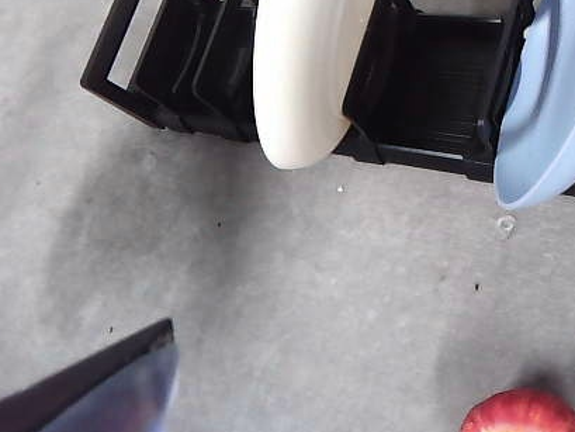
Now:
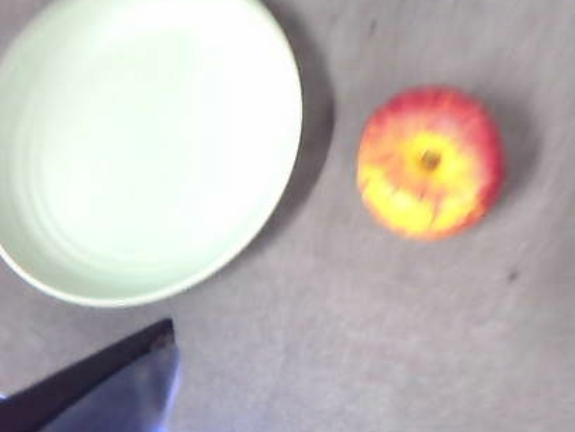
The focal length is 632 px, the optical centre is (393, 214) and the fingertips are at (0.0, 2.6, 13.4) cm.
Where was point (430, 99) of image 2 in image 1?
[523, 411]
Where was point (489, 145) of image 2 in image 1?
out of view
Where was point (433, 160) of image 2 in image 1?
out of view
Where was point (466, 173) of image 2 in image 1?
out of view
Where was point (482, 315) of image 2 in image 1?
out of view
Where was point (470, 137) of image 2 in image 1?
out of view
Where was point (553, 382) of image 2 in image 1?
out of view
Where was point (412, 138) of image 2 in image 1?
out of view
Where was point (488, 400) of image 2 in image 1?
out of view
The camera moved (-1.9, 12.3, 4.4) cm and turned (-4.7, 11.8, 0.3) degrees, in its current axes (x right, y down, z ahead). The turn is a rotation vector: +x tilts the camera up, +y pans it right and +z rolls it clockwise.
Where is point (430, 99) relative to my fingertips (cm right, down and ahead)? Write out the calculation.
Same point in image 1: (523, 411)
Lens distortion: small
Without the rotation = (523, 411) rotated by (4.7, -11.8, -0.3) degrees = (390, 352)
Parallax in y = 352 − 99 = 253 px
Pixels from centre = 352 − 214 = 138 px
Depth = (focal length × move down − pixels from centre × move ahead) ÷ parallax = (632 × 12.3 − 138 × 4.4) ÷ 253 = (7773.6 − 607.2) ÷ 253 = 7166.4 ÷ 253 = 28.3 cm
Right of the camera = (x − centre x) × depth ÷ focal length = (430 − 393) × 28.3 ÷ 632 = 1.7 cm
Down from the camera = (y − centre y) × depth ÷ focal length = (99 − 214) × 28.3 ÷ 632 = -5.1 cm
From the fingertips = (right, down, depth) − fingertips = (1.7, -5.1, 28.3) − (0.0, 2.6, 13.4) = (1.7, -7.7, 14.9) cm
Between the fingers? no
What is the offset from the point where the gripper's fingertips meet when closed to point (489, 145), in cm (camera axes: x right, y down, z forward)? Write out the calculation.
Same point in image 1: out of view, so can't triangulate
Estimated depth ≈ 27.9 cm
Right of the camera = (x − centre x) × depth ÷ focal length = (489 − 393) × 27.9 ÷ 632 = 4.2 cm
Down from the camera = (y − centre y) × depth ÷ focal length = (145 − 214) × 27.9 ÷ 632 = -3.0 cm
From the fingertips = (right, down, depth) − fingertips = (4.2, -3.0, 27.9) − (0.0, 2.6, 13.4) = (4.2, -5.6, 14.5) cm
Between the fingers? no
